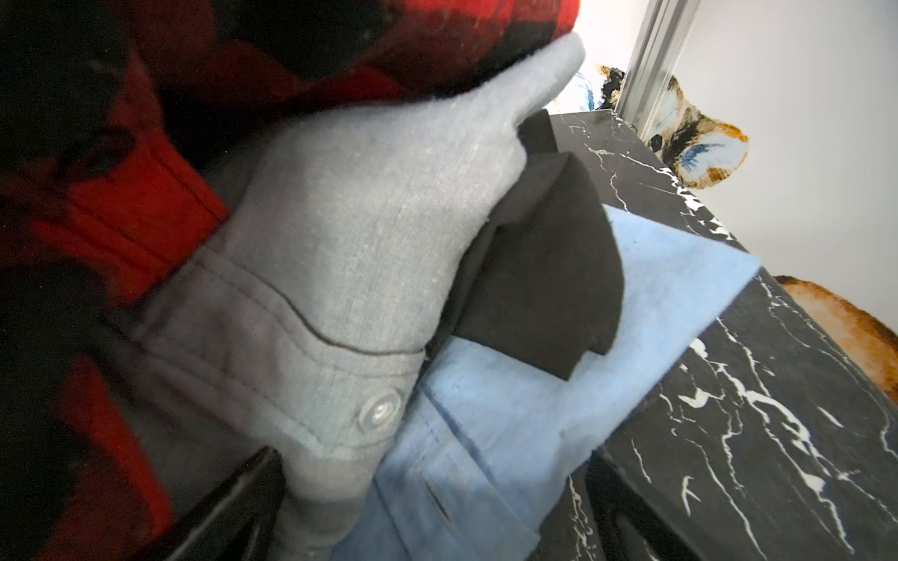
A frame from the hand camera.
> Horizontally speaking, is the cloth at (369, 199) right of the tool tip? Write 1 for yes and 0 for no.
0
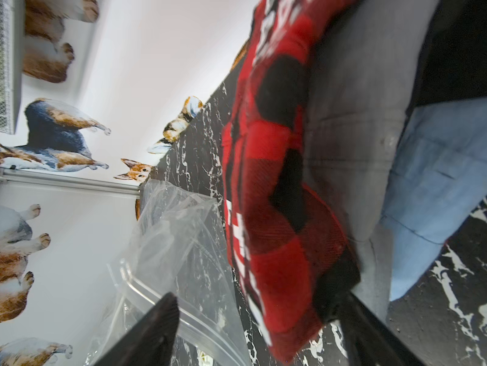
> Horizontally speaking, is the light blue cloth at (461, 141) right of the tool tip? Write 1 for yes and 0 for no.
1
